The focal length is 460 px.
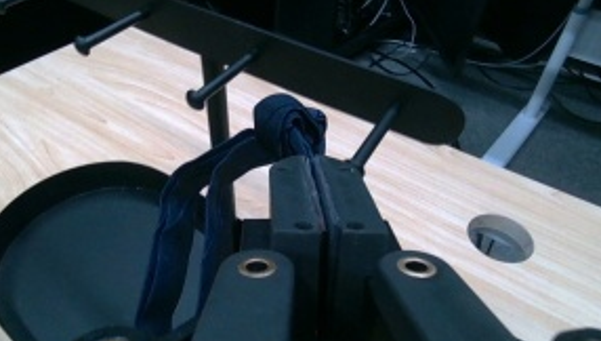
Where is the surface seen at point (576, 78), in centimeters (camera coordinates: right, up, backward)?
(105.6, 35.0, -181.8)

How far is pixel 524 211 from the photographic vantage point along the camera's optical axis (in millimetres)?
392

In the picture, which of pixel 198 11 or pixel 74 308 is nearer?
pixel 198 11

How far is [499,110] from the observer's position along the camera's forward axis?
1.648m

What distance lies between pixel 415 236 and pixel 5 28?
3.761 ft

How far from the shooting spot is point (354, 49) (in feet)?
5.831

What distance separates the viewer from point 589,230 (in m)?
0.379

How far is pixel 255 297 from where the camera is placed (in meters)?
0.064

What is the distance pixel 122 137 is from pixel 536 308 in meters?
0.382

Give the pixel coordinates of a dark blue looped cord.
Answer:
(185,211)

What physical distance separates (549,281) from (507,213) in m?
0.067

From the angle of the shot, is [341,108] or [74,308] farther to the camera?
[74,308]

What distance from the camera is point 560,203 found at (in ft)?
1.316

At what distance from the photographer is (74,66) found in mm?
540

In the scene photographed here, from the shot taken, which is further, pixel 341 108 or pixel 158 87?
pixel 158 87

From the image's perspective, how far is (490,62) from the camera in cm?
188.4

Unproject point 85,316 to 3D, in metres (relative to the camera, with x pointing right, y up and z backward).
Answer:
(-0.145, -0.098, -0.297)

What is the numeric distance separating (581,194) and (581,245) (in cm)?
115.5
